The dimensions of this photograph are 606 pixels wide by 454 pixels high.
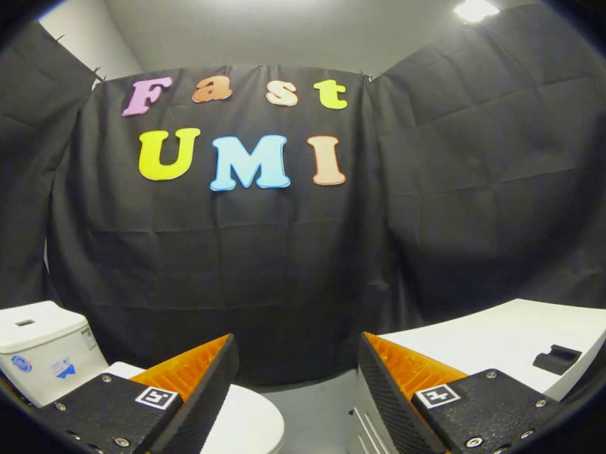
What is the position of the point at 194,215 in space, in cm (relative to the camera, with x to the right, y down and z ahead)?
(-47.6, -5.8, 103.5)

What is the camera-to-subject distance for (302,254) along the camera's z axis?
112.0 cm

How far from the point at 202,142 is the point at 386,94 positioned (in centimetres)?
104.4

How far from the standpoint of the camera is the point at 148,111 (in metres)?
1.042

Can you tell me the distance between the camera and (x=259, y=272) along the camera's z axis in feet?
3.490

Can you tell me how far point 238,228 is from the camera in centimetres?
106.9

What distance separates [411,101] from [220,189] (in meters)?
1.067

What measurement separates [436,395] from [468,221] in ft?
3.062

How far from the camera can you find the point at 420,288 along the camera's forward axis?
3.240 feet

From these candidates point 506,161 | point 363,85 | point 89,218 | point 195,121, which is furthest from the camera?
point 363,85

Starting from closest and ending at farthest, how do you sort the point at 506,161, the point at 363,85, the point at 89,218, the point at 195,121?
the point at 506,161, the point at 89,218, the point at 195,121, the point at 363,85

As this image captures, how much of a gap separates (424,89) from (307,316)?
1.402 meters

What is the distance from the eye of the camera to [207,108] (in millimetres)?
1130

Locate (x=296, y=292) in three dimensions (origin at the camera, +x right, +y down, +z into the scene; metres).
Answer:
(-0.031, 0.338, 1.095)

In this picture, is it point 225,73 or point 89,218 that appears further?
point 225,73

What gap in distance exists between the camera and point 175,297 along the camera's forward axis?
0.956 m

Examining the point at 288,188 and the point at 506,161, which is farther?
the point at 288,188

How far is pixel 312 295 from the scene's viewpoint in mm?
1115

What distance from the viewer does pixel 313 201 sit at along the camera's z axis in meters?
1.170

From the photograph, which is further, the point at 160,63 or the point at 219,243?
the point at 160,63

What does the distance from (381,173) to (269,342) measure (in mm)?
1083

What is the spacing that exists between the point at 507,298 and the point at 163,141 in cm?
166.0

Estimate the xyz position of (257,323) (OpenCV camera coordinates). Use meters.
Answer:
(-0.203, 0.491, 1.033)
